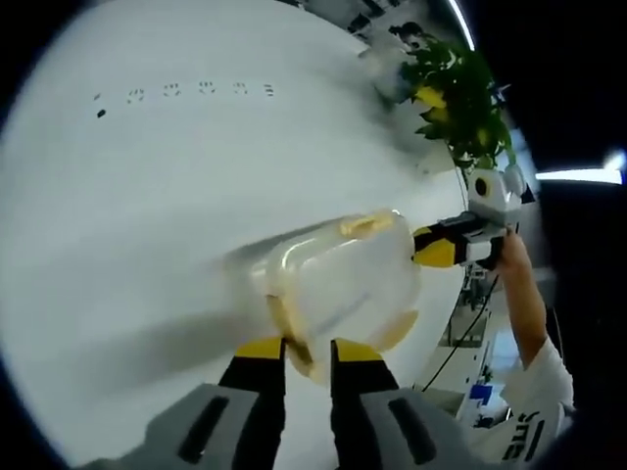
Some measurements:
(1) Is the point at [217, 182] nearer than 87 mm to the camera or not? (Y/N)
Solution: N.
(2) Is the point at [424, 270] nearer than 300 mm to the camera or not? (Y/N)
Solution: N.
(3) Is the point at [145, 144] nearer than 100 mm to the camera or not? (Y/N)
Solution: N.
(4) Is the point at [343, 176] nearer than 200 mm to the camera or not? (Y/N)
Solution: N.
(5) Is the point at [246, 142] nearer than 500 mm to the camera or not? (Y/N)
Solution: Y.
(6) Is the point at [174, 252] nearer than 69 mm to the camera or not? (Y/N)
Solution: N.
